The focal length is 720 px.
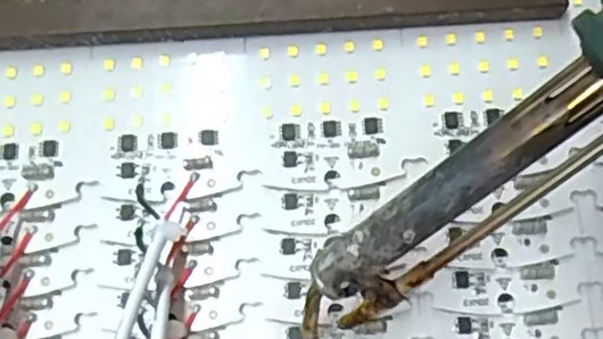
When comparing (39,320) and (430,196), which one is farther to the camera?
(39,320)

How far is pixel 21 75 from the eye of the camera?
0.234m

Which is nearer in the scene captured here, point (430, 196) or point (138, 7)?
point (430, 196)

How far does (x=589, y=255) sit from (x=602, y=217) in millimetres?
12

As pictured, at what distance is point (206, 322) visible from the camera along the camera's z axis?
0.217 meters

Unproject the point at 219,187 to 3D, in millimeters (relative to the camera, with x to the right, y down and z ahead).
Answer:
(-25, 5, 221)

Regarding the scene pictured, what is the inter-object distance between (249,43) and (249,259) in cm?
6.9

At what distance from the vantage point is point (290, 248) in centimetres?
21.9

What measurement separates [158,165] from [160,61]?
0.112 feet

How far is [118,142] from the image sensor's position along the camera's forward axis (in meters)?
0.226

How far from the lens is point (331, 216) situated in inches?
8.62

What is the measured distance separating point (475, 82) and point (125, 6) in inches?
4.39

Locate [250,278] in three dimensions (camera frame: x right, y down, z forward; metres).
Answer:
(-0.015, 0.033, 0.219)

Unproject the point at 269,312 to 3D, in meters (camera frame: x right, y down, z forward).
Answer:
(-0.010, 0.043, 0.217)

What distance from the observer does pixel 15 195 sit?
224mm

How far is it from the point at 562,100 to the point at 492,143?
0.018m

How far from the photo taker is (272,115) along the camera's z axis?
22.6cm

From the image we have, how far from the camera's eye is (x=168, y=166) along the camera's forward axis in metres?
0.223

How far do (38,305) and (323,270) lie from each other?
0.306ft

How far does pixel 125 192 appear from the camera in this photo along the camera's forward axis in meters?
0.222

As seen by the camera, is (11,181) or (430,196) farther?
(11,181)
